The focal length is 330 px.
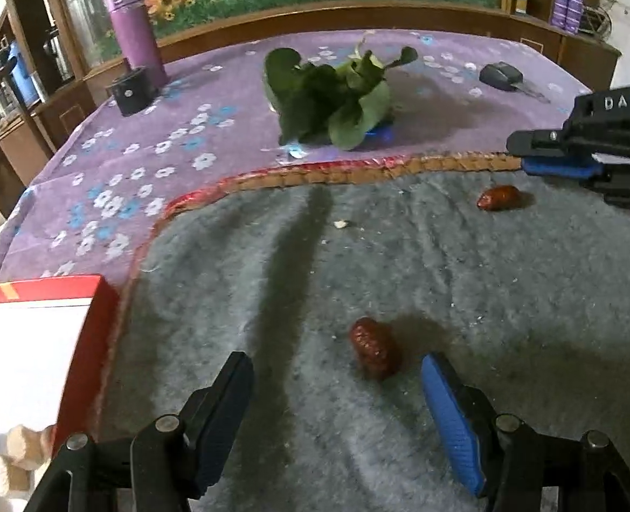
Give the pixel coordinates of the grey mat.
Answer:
[408,457]

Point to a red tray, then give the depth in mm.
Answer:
(106, 296), 174 mm

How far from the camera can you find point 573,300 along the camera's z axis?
148 millimetres

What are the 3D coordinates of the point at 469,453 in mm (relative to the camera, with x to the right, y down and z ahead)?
(37, 48, 64)

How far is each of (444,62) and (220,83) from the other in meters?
0.325

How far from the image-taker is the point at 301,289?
0.577 feet

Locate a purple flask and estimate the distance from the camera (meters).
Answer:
(133, 32), 0.389 meters

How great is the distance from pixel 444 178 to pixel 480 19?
1.319 meters

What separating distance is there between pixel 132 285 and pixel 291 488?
150 mm

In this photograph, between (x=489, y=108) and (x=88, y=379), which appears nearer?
(x=88, y=379)

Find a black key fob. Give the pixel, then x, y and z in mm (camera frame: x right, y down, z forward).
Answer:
[499, 77], at (225, -227, 324)

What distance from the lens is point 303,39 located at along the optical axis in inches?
20.19

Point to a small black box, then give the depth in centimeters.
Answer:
(130, 91), 39.6 centimeters

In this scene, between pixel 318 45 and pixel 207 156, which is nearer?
pixel 207 156

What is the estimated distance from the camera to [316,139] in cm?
26.8

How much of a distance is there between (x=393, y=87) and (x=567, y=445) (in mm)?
376

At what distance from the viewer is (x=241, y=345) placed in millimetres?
151

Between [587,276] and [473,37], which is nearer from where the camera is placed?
[587,276]

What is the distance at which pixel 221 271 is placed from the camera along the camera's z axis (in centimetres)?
19.0

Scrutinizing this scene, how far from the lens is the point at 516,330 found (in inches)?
5.69

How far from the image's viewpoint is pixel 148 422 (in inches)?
5.27

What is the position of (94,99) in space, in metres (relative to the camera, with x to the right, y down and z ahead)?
(-0.970, -0.689, 1.096)
